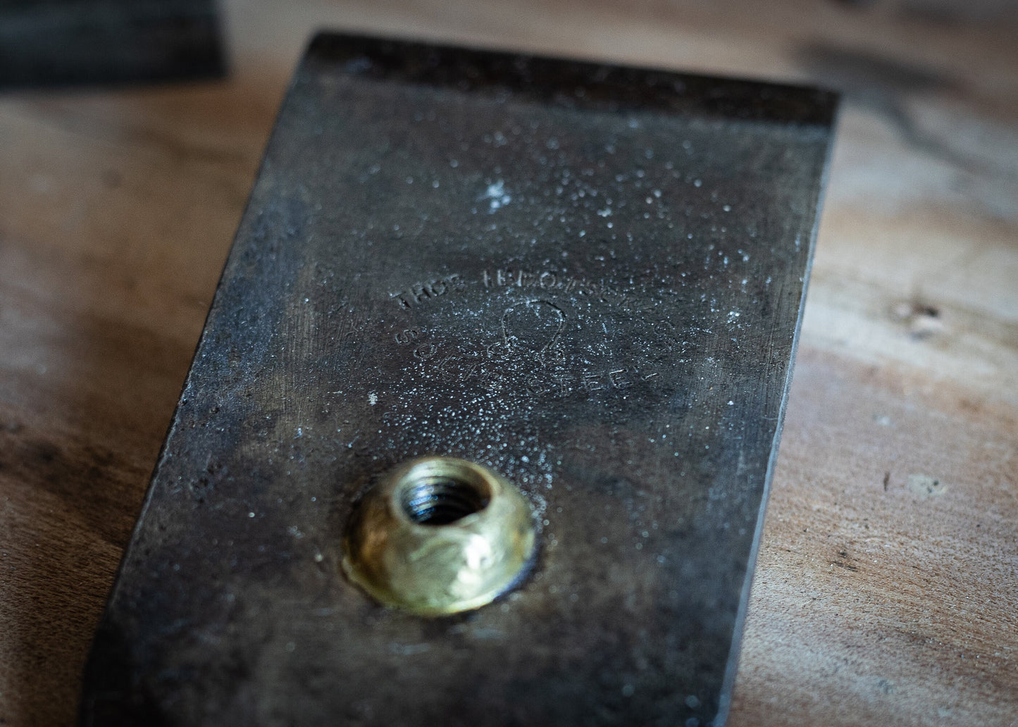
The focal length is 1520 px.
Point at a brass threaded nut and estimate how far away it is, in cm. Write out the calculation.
Position in the image: (439, 537)
Edge pixels: (345, 552), (532, 521)
Size in the image = sqrt((532 - 345)^2 + (552 - 521)^2) = 190 px
Physical size: about 1.7 cm
Depth = focal length * physical size / size in the image = 1520 * 1.7 / 190 = 13.6 cm
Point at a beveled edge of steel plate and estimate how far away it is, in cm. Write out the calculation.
Position in the image: (572, 82)
Edge pixels: (308, 49), (833, 110)
Size in the image = sqrt((833 - 308)^2 + (110 - 49)^2) = 529 px
Physical size: about 6.2 cm
Depth = focal length * physical size / size in the image = 1520 * 6.2 / 529 = 17.8 cm
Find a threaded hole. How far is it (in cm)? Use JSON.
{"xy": [443, 499], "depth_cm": 13.9}
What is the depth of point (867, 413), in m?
0.166
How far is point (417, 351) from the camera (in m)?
0.149
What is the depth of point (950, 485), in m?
0.158
